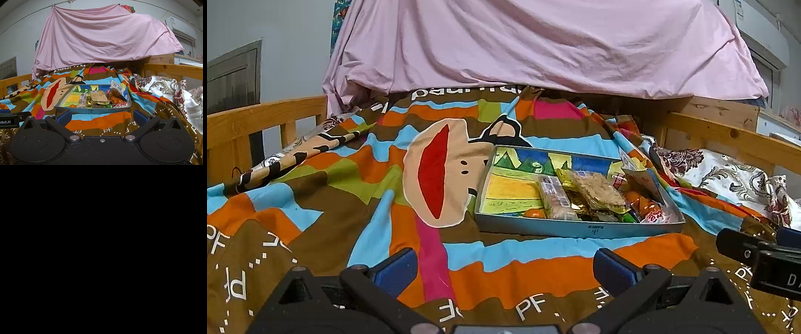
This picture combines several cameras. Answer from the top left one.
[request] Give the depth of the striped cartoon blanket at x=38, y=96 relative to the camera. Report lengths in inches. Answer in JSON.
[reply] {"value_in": 17.4}
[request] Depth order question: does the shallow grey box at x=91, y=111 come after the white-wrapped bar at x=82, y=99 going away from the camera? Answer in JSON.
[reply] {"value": false}
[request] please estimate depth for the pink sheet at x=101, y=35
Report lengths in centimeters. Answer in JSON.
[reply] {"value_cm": 77.5}
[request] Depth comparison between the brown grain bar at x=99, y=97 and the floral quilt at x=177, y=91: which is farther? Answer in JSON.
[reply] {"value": "brown grain bar"}
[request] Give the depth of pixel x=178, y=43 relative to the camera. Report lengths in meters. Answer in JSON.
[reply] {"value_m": 0.572}
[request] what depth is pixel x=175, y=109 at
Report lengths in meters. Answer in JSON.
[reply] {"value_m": 0.230}
